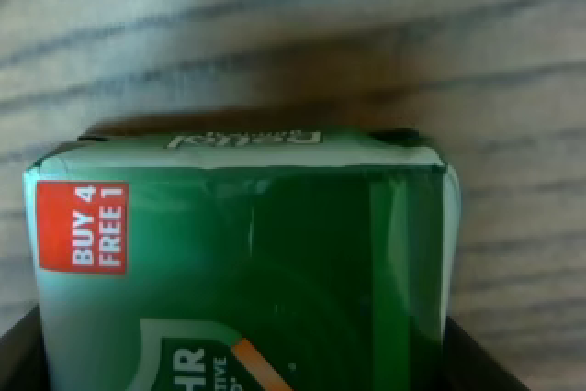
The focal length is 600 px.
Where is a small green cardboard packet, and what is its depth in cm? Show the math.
Pixel: (245, 252)
Endpoints: (39, 289), (449, 289)
Span in the image = 449 - 39 = 410 px
Real span ~ 4.9 cm
Distance from the camera = focal length * real span / span in the image = 600 * 4.9 / 410 = 7.2 cm
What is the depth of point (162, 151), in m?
0.071
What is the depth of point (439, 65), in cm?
9.3
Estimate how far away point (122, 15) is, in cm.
9.6
